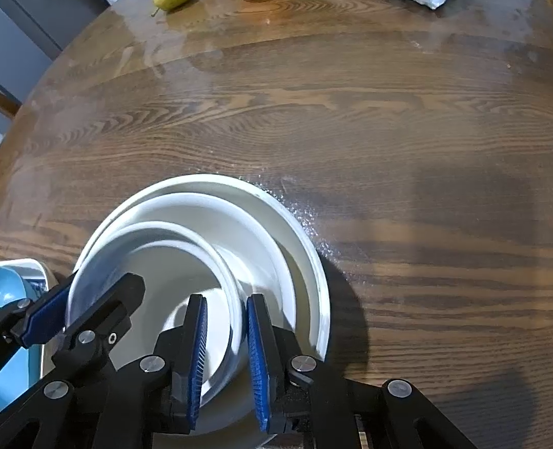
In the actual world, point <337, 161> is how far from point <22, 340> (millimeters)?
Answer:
203 millimeters
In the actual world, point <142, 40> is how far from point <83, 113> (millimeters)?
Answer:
132 millimeters
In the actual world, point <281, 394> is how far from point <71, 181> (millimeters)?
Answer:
292 millimeters
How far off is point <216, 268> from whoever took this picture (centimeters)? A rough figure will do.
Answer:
11 centimeters
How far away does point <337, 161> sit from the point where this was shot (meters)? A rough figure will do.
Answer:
0.20 meters
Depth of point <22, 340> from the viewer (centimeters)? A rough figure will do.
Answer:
9 centimeters
